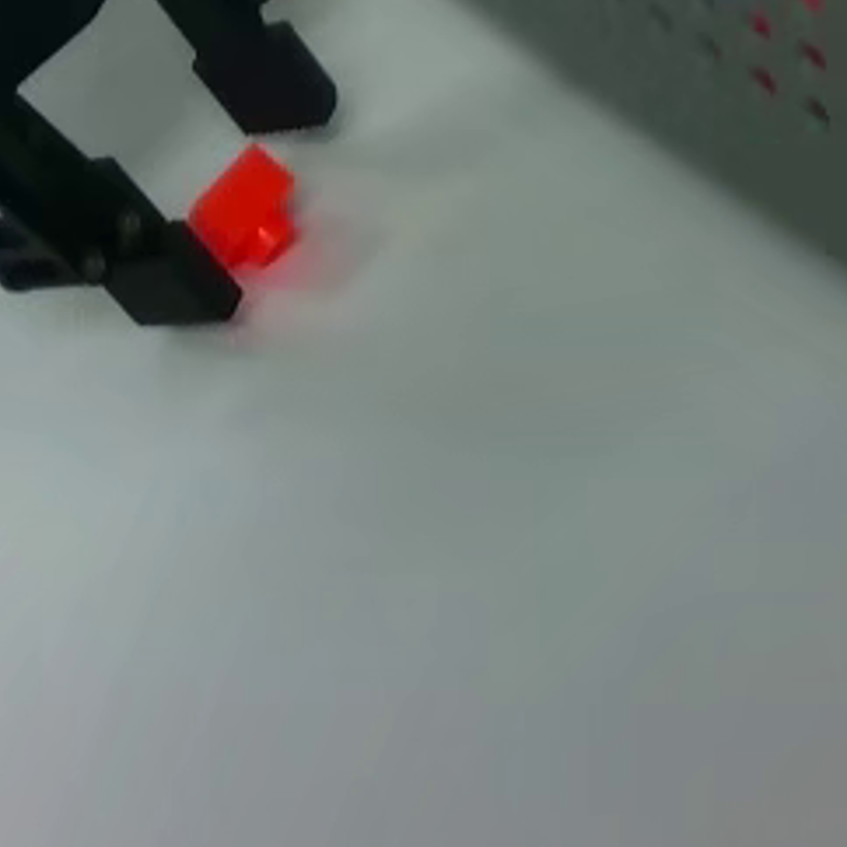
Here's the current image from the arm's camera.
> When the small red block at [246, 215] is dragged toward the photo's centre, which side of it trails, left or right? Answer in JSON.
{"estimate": "left"}
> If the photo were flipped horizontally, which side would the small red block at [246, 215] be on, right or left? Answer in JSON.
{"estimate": "right"}
